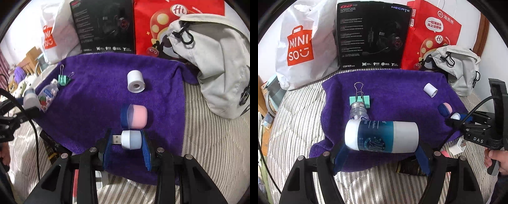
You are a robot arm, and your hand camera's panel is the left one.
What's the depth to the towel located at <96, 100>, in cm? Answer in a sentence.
Looking through the camera, the towel located at <96, 100> is about 16.7 cm away.
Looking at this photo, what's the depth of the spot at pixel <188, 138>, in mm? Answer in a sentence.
From the viewpoint of this photo, the spot at pixel <188, 138> is 120 mm away.
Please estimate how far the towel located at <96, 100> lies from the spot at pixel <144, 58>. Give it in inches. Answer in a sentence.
Going straight from the towel located at <96, 100> to the spot at pixel <144, 58> covers 5.0 in.
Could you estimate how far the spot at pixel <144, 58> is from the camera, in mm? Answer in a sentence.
The z-distance from the camera to the spot at pixel <144, 58> is 180 mm.
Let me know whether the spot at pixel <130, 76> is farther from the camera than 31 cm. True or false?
false
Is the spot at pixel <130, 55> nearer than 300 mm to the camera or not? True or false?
true
